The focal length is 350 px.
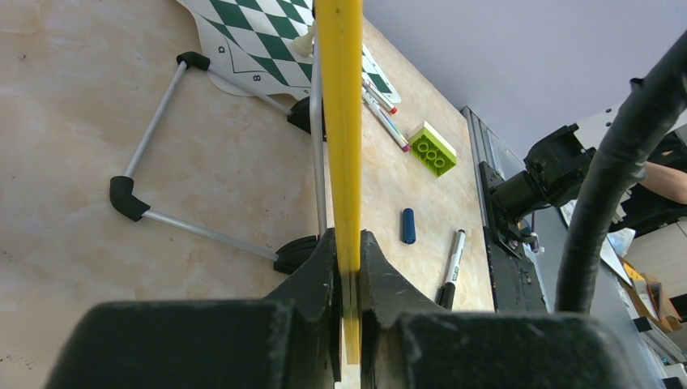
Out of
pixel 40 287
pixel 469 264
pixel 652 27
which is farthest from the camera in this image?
pixel 652 27

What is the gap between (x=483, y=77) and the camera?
29.38 inches

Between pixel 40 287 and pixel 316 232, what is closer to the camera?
pixel 40 287

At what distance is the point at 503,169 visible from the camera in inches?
27.92

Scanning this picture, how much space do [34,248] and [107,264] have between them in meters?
0.03

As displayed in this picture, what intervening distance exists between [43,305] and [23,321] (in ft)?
0.48

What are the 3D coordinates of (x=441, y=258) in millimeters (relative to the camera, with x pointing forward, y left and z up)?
(374, -99, -68)

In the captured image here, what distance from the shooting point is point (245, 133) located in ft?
0.90

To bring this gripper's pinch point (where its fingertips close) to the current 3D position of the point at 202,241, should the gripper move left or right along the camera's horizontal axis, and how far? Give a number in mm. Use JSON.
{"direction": "left", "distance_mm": 86}

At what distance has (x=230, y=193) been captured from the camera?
234 millimetres

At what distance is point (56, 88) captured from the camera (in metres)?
0.19

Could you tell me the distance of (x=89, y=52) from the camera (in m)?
0.22

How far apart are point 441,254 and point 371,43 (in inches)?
15.66

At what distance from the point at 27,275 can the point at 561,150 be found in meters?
0.55

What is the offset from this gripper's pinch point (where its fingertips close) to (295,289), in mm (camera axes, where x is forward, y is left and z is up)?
(-63, 13, -4)

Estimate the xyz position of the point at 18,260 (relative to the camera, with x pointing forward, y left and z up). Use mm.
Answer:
(144, 138, -27)

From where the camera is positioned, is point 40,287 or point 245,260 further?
point 245,260

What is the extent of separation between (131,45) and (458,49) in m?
0.64

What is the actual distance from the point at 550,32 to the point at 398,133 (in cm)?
45.9

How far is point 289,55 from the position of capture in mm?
372

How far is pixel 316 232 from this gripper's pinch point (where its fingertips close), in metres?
0.12

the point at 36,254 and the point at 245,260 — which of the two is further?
the point at 245,260

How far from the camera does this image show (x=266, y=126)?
0.968 ft

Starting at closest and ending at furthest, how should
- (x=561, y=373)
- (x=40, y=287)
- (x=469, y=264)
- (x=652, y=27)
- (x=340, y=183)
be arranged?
1. (x=561, y=373)
2. (x=340, y=183)
3. (x=40, y=287)
4. (x=469, y=264)
5. (x=652, y=27)

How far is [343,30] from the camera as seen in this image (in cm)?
5.4

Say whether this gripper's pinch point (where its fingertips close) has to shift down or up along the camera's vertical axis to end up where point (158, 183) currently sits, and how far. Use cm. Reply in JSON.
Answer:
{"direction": "up", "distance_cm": 2.6}

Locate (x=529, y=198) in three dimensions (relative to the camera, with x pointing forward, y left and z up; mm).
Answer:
(514, -265, -6)
